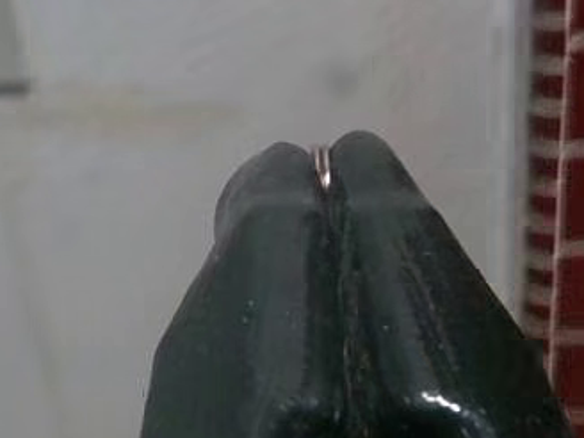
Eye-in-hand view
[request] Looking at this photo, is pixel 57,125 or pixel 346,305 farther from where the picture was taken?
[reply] Pixel 57,125.
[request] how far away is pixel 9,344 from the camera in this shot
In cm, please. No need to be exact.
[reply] 48 centimeters.
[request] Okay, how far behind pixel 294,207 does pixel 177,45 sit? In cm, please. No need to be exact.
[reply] 30 centimeters.
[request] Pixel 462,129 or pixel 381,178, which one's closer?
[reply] Pixel 381,178.
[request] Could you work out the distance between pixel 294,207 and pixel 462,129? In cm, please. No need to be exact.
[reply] 31 centimeters.
